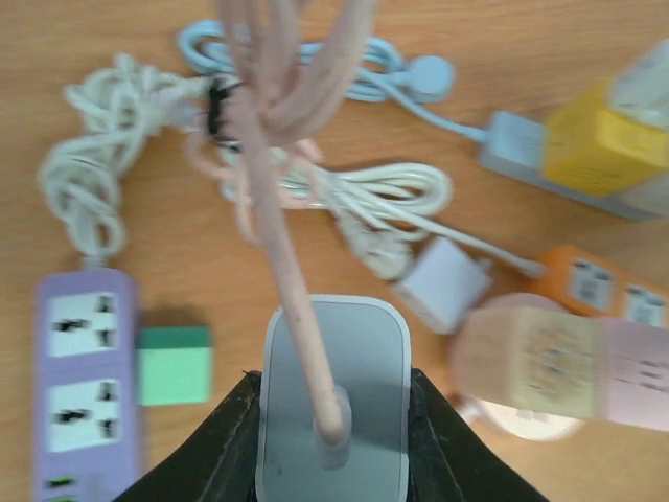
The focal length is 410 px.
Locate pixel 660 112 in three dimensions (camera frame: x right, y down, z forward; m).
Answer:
(0.217, -0.089, 0.268)

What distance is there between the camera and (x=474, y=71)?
0.377m

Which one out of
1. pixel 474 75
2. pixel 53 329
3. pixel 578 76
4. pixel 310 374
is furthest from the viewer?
pixel 578 76

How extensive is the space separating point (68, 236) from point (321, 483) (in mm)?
268

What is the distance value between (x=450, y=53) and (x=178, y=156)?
26.1 cm

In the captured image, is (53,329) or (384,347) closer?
(384,347)

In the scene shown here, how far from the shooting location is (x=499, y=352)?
0.752 ft

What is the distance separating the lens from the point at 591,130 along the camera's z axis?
28.2 centimetres

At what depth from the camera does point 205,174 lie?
30.0cm

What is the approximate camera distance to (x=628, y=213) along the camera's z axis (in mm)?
358

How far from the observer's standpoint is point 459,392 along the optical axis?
29.7 centimetres

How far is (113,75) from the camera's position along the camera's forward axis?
0.865 feet

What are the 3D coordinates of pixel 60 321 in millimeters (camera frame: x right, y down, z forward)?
(-154, 42, 229)

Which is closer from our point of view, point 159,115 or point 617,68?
point 159,115

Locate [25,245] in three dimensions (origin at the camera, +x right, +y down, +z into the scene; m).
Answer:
(-0.199, -0.002, 0.264)

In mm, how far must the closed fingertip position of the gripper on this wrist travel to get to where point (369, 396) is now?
19

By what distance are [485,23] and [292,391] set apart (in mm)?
432

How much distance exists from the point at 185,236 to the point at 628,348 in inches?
11.28

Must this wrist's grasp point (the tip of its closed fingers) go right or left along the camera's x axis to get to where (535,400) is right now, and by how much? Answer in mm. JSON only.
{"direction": "right", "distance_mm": 107}

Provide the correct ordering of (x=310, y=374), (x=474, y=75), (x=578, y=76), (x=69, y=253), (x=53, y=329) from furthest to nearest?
(x=578, y=76) → (x=474, y=75) → (x=69, y=253) → (x=53, y=329) → (x=310, y=374)

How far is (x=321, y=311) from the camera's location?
0.256ft

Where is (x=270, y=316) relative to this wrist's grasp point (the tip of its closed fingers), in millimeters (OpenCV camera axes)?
(-43, 14, 189)

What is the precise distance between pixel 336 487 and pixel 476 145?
33.8cm

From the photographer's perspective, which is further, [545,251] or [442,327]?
[545,251]

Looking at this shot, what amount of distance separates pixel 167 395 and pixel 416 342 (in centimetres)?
17.1

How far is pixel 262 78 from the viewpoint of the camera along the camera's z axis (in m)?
0.104

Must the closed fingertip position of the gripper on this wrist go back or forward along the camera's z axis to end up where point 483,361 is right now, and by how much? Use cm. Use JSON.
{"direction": "forward", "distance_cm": 14.5}
